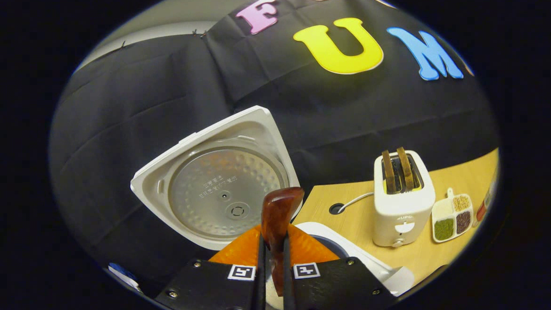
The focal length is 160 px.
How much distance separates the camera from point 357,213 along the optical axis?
0.41 meters

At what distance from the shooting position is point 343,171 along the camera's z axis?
27.29 inches

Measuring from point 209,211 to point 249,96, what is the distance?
27.86 inches

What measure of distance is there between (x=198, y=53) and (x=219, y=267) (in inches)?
47.32

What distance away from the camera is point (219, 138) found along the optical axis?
0.18 metres

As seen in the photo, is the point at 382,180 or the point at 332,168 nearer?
the point at 382,180

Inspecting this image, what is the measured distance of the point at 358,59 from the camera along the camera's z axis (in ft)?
1.41

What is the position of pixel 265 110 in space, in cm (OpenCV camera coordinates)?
(-1.3, -6.8, 19.7)

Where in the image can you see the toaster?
(403, 208)

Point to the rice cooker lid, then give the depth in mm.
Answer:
(219, 185), 210 mm

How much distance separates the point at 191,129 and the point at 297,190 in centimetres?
72.9

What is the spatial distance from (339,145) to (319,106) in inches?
8.40

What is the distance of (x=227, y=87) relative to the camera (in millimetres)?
791

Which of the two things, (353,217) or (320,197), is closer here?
(353,217)

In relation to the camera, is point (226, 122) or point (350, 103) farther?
point (350, 103)

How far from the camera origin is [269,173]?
0.768ft

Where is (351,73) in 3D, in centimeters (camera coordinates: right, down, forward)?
(31.3, -37.8, 47.9)

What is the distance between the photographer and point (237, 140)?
0.644ft

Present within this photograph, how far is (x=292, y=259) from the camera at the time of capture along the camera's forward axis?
7.4 cm
